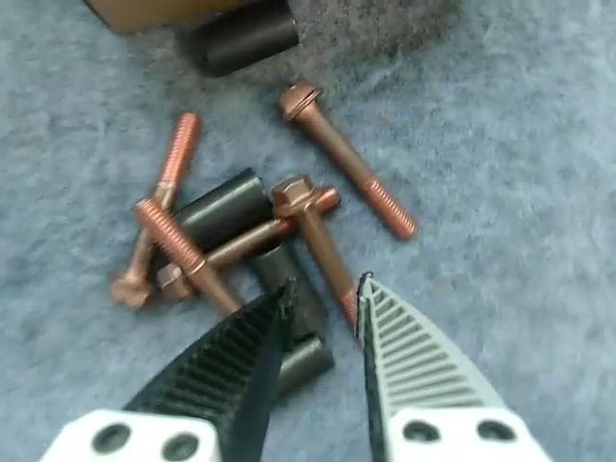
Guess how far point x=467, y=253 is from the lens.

18.7 cm

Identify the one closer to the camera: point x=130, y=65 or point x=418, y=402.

Point x=418, y=402

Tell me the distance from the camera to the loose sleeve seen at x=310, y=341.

17.0 cm

